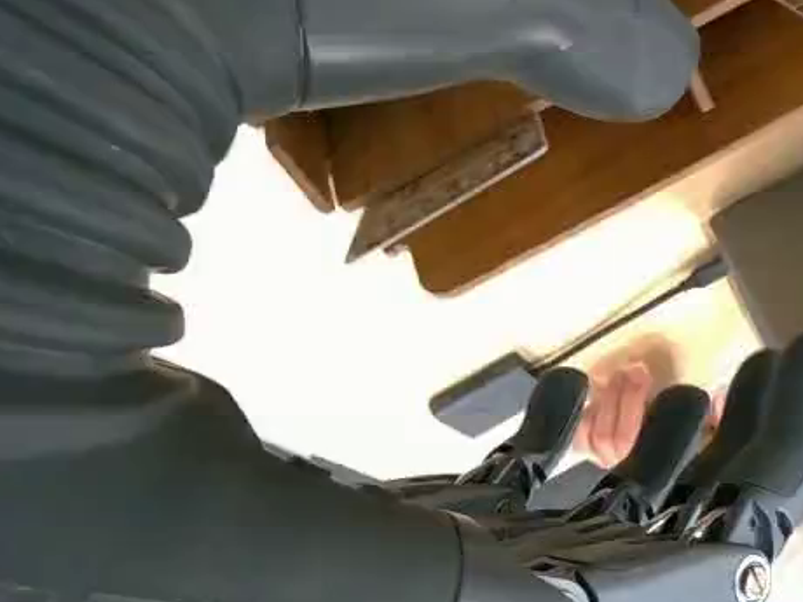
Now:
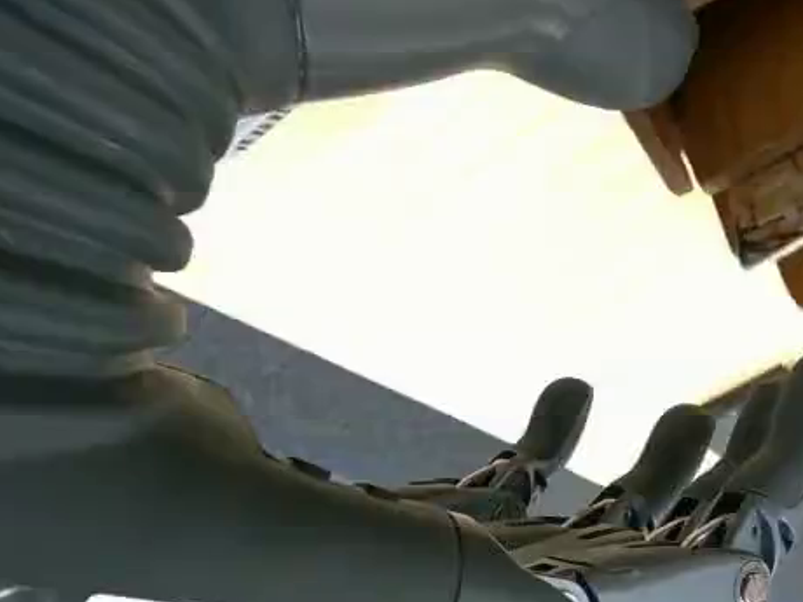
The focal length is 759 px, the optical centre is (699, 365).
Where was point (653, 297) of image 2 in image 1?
[378, 292]
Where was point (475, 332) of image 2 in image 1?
[202, 325]
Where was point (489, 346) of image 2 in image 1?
[218, 338]
